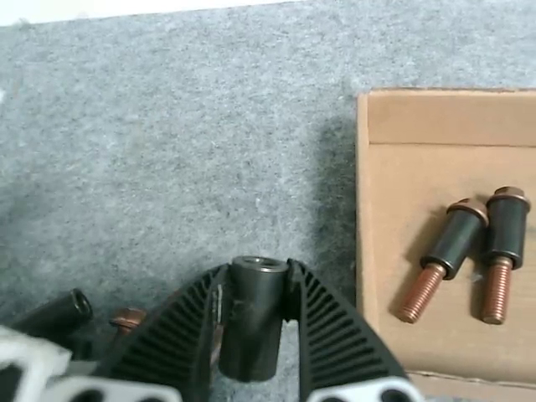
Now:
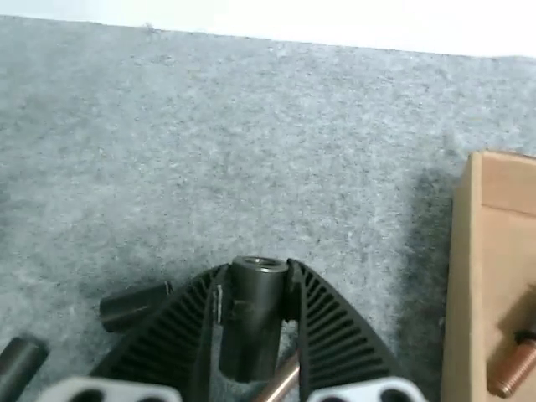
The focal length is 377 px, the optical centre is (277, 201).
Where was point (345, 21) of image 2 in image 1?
out of view
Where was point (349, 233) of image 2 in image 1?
[258, 199]
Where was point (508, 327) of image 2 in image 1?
[415, 256]
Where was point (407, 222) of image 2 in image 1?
[314, 176]
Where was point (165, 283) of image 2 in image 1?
[71, 294]
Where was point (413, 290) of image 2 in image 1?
[325, 241]
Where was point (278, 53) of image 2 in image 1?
[166, 26]
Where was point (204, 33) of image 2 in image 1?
[87, 19]
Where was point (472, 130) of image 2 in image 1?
[369, 70]
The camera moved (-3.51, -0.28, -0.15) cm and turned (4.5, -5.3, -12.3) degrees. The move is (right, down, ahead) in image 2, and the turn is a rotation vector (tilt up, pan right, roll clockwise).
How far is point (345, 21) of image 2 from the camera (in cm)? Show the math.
In image 1: out of view, so can't triangulate
Depth by eye ≈ 37.2 cm
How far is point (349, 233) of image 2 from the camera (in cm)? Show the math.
In image 1: (258, 199)
Lens distortion: small
With the camera's turn undone = (258, 199) rotated by (-4.5, 5.3, 12.3) degrees = (290, 228)
Shift in x = 290 − 349 = -59 px
Pixels from centre = 290 − 277 = 13 px
Depth = (focal length × move right − pixels from centre × move ahead) ÷ shift = (377 × (-3.51) − 13 × (-0.15)) ÷ (-59) = (-1323.27 − (-1.95)) ÷ (-59) = -1321.32 ÷ (-59) = 22.4 cm
